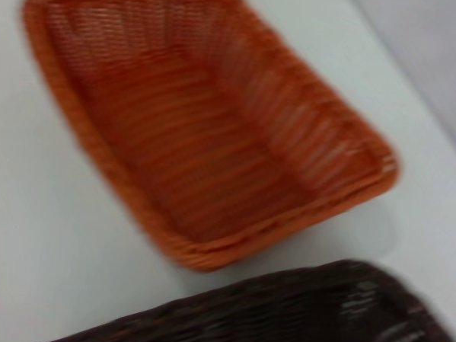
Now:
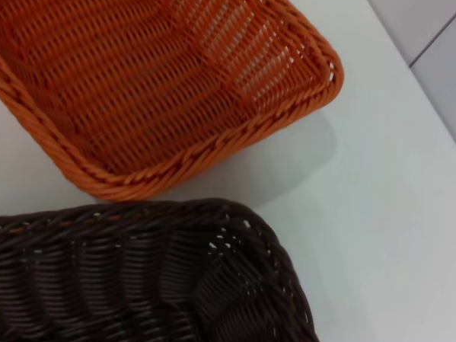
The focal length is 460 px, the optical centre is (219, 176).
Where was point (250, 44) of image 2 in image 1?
[310, 138]
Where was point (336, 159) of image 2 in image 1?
[394, 247]
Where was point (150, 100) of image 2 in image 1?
[220, 184]
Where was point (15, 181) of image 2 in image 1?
[101, 250]
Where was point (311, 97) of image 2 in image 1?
[368, 185]
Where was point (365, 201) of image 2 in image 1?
[425, 289]
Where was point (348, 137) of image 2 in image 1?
[406, 226]
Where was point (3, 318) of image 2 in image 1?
out of view
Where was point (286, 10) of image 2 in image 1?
[343, 110]
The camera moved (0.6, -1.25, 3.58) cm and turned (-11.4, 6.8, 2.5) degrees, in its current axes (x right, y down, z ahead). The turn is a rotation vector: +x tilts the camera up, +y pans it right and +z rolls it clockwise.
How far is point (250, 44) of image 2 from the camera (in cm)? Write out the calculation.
In image 1: (310, 138)
Lens distortion: small
Without the rotation = (310, 138) rotated by (11.4, -6.8, -2.5) degrees = (253, 41)
Shift in x = 253 - 250 = 3 px, too small to triangulate
Depth ≈ 36.1 cm
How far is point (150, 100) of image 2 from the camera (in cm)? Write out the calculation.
In image 1: (220, 184)
Lens distortion: small
Without the rotation = (220, 184) rotated by (11.4, -6.8, -2.5) degrees = (163, 92)
Shift in x = 163 - 150 = 13 px
Pixels from centre = 163 - 219 = -56 px
Depth = (focal length × move right - pixels from centre × move ahead) / shift = (460 × 0.6 - (-56) × 3.58) / 13 = (276 - (-200.48)) / 13 = 476.48 / 13 = 36.7 cm
